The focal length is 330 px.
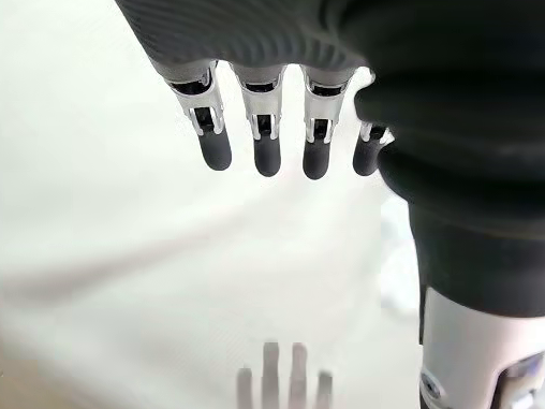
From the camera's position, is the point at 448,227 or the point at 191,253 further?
the point at 191,253

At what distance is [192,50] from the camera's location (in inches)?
3.51

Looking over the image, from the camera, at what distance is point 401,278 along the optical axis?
32.0 centimetres

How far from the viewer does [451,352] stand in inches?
2.59

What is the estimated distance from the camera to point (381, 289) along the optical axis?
30.4 cm

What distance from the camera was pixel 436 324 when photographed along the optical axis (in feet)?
0.219

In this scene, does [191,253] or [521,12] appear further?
[191,253]

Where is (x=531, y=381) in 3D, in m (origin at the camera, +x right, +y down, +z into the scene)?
(0.055, 0.037, 0.065)

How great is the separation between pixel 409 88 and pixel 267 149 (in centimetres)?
10.9

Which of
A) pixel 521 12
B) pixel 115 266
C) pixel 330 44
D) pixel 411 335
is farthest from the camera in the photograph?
pixel 411 335

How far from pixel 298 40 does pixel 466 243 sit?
0.052 m

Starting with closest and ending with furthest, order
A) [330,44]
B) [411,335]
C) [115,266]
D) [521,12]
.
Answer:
1. [521,12]
2. [330,44]
3. [115,266]
4. [411,335]

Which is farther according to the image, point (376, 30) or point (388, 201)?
point (388, 201)

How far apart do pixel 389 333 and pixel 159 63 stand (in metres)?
0.282

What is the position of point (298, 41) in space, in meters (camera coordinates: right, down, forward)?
(0.006, -0.034, 0.075)

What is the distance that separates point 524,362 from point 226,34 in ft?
0.297

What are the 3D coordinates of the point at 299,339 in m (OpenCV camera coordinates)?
(0.022, 0.110, 0.261)

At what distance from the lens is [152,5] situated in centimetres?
7.6

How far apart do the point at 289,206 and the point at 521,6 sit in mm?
254

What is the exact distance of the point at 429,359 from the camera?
7.3 cm

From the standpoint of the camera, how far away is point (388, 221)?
34.5 cm

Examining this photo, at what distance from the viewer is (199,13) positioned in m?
0.073

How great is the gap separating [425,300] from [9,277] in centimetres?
28.6
